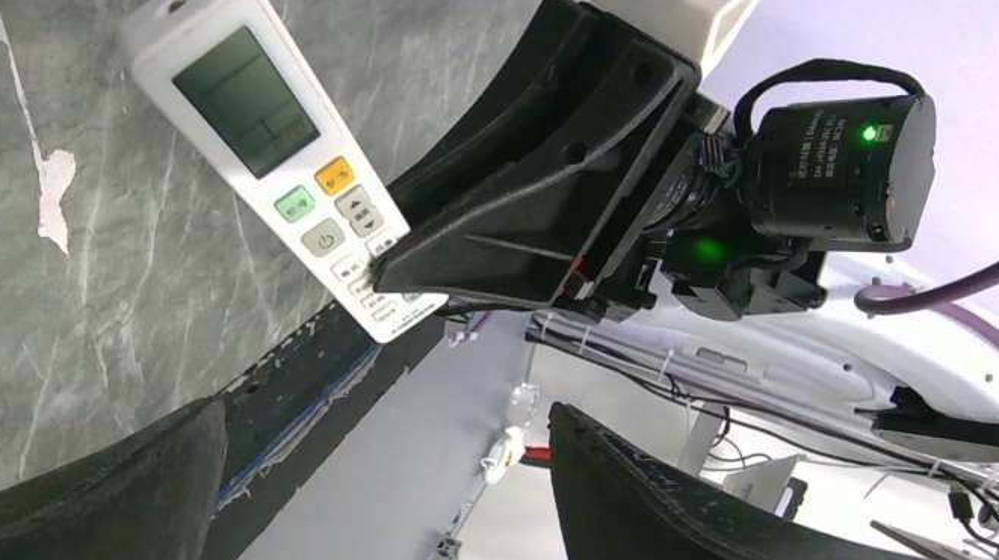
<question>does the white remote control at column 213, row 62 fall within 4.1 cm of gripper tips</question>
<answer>no</answer>
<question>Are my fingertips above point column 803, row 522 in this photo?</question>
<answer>yes</answer>
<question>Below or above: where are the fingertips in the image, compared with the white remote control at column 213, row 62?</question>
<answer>below</answer>
